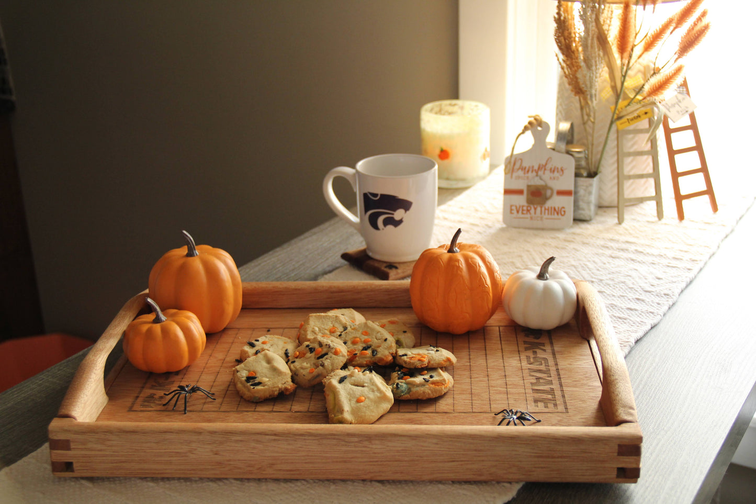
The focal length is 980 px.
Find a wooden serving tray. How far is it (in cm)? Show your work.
Location: (389, 444)
Edge pixels: (58, 412), (630, 399)
Size in the image = sqrt((630 - 58)**2 + (412 - 399)**2) = 572 px
Actual size ~ 46.6 cm
Distance from the camera = focal length * actual size / size in the image = 980 * 46.6 / 572 = 79.8 cm
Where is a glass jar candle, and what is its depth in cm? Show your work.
Location: (457, 140)
Edge pixels: (448, 100), (468, 186)
Size in the image = sqrt((468 - 448)**2 + (186 - 100)**2) = 88 px
Actual size ~ 12.3 cm
Distance from the camera = focal length * actual size / size in the image = 980 * 12.3 / 88 = 137.0 cm
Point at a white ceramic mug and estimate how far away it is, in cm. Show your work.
Location: (389, 203)
Edge pixels: (363, 159), (419, 254)
Size in the image = sqrt((419 - 363)**2 + (254 - 159)**2) = 110 px
Actual size ~ 12.2 cm
Distance from the camera = focal length * actual size / size in the image = 980 * 12.2 / 110 = 108.7 cm
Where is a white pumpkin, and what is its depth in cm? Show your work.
Location: (540, 297)
Edge pixels: (504, 293), (577, 300)
Size in the image = sqrt((577 - 504)**2 + (300 - 293)**2) = 73 px
Actual size ~ 6.8 cm
Distance from the camera = focal length * actual size / size in the image = 980 * 6.8 / 73 = 91.3 cm
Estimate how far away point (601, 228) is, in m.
1.210
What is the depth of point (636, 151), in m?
1.208
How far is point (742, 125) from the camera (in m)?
1.350
